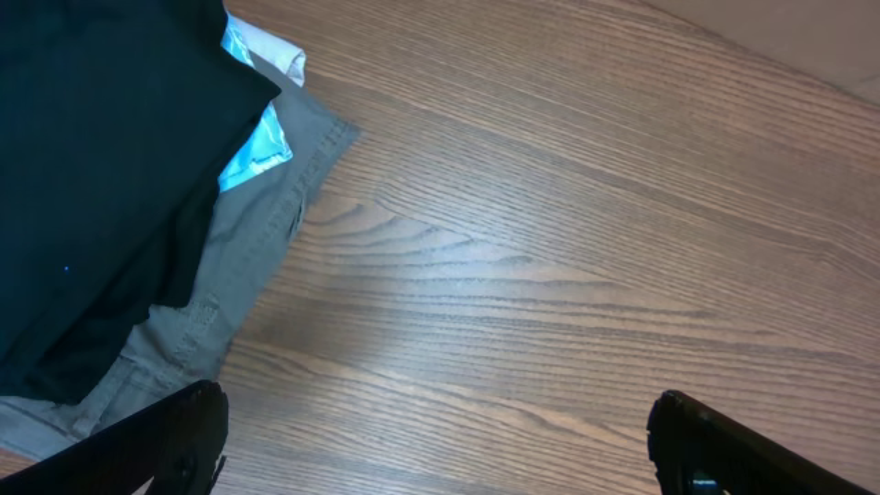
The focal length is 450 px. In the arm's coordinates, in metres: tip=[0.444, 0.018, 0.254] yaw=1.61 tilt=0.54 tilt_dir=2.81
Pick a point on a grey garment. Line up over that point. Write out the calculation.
Grey garment: at (175, 349)
Where the gripper would land: (369, 306)
Error right in the picture ≈ -0.118 m
Error up in the picture ≈ -0.020 m
Picture right, in the arm's axes = (cos(yaw), sin(yaw)) = (cos(1.61), sin(1.61)) = (-0.039, 0.999)
Picture up, in the arm's axes = (-sin(yaw), cos(yaw)) = (-0.999, -0.039)
Move = error right × picture right + error up × picture up = -0.118 × (-0.039, 0.999) + (-0.020) × (-0.999, -0.039) = (0.025, -0.117) m
Goal = tip + move = (0.444, 0.018) + (0.025, -0.117) = (0.469, -0.099) m
Distance to move = √(0.025² + (-0.117)²) = 0.120 m
Lined up already (within 0.02 m)? 0.120 ≥ 0.02, so no
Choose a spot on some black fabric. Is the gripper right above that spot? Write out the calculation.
Black fabric: at (132, 105)
Where the gripper would land: (369, 306)
Error right in the picture ≈ -0.121 m
Error up in the picture ≈ 0.106 m
Picture right, in the arm's axes = (cos(yaw), sin(yaw)) = (cos(1.61), sin(1.61)) = (-0.039, 0.999)
Picture up, in the arm's axes = (-sin(yaw), cos(yaw)) = (-0.999, -0.039)
Move = error right × picture right + error up × picture up = -0.121 × (-0.039, 0.999) + 0.106 × (-0.999, -0.039) = (-0.101, -0.125) m
Goal = tip + move = (0.444, 0.018) + (-0.101, -0.125) = (0.343, -0.107) m
Distance to move = √((-0.101)² + (-0.125)²) = 0.161 m
Lined up (within 0.02 m)? 0.161 ≥ 0.02, so no
